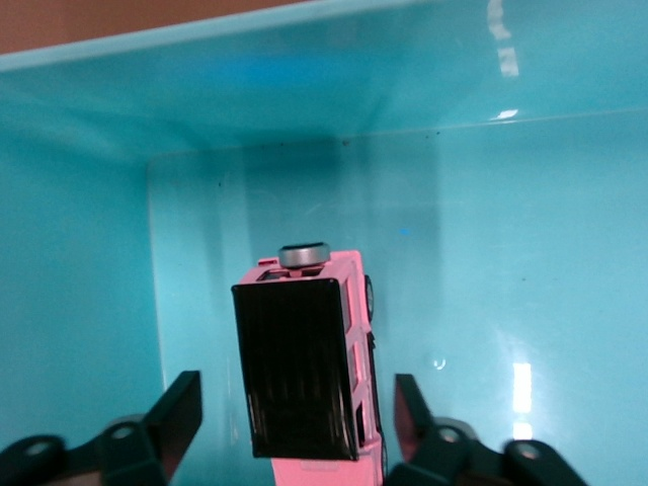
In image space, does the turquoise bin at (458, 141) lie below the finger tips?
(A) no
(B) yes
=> (A)
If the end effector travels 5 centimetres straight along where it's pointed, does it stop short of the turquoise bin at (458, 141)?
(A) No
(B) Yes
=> (A)
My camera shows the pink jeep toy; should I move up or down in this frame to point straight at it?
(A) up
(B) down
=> (A)
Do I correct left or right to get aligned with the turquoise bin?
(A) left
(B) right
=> (B)
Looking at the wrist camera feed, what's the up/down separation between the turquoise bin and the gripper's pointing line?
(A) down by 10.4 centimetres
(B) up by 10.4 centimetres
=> (B)
